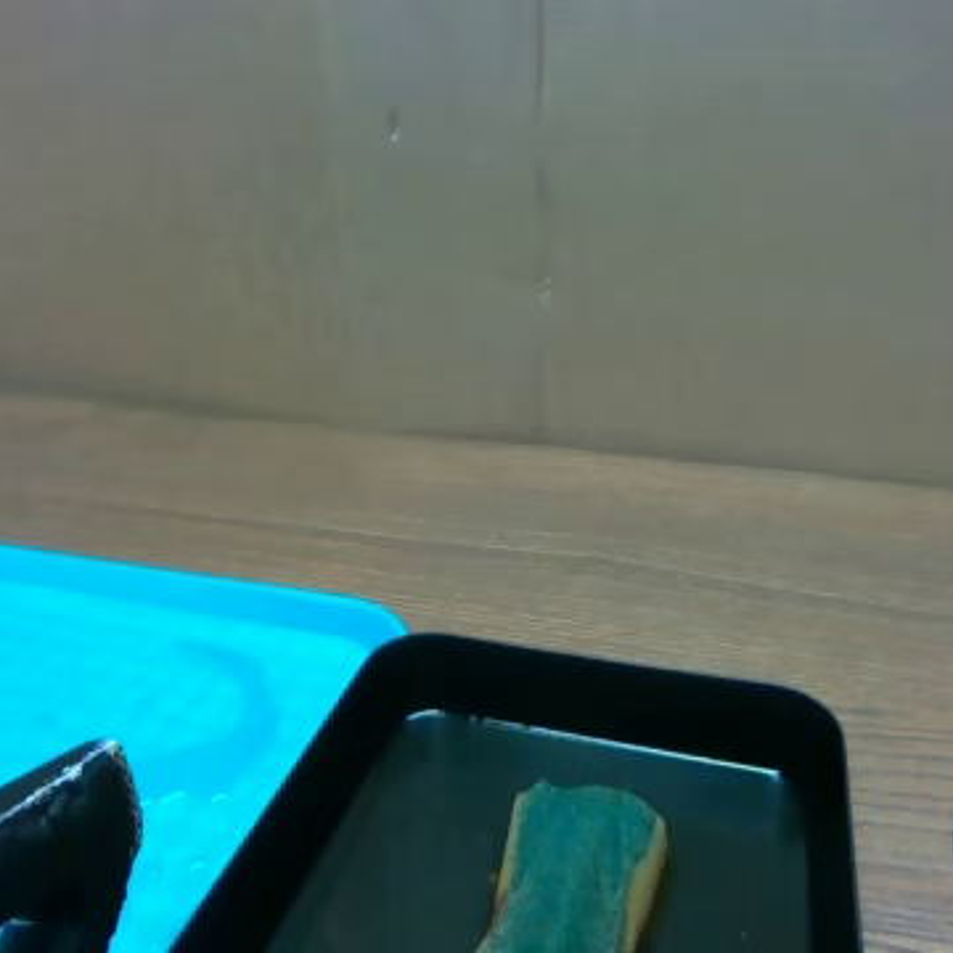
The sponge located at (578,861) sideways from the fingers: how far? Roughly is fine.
right by 0.01 meters
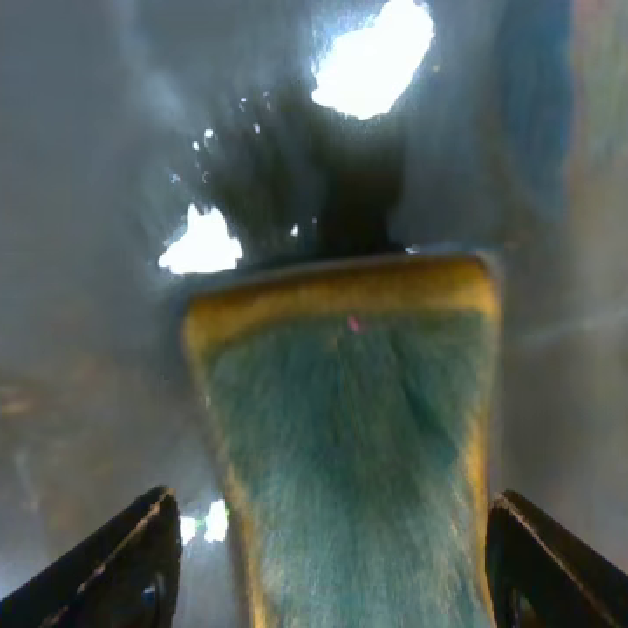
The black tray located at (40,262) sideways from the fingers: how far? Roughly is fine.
left by 0.06 meters
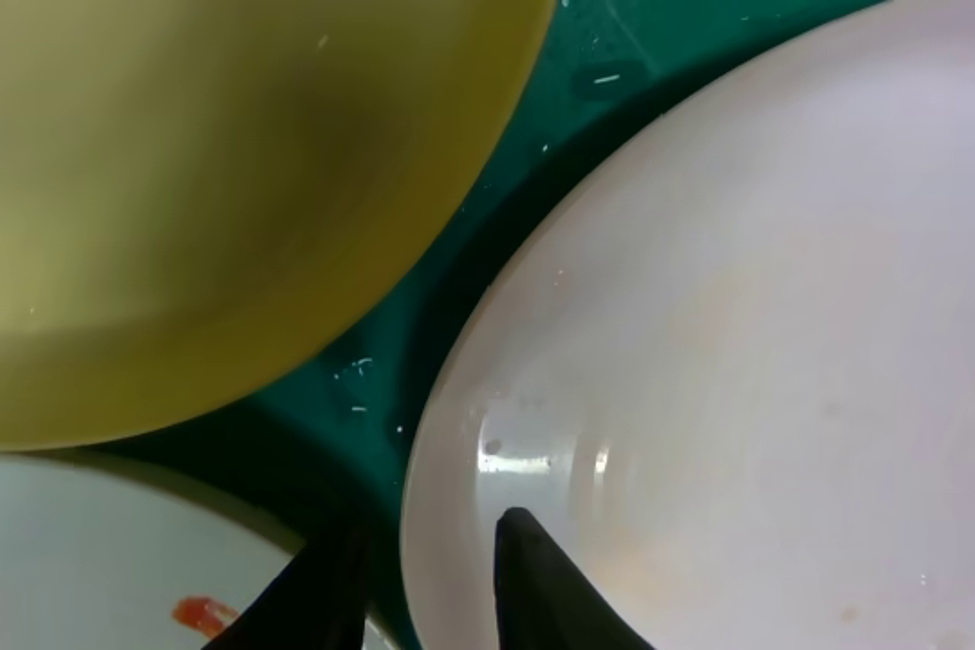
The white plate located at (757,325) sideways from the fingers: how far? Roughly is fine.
right by 0.07 meters
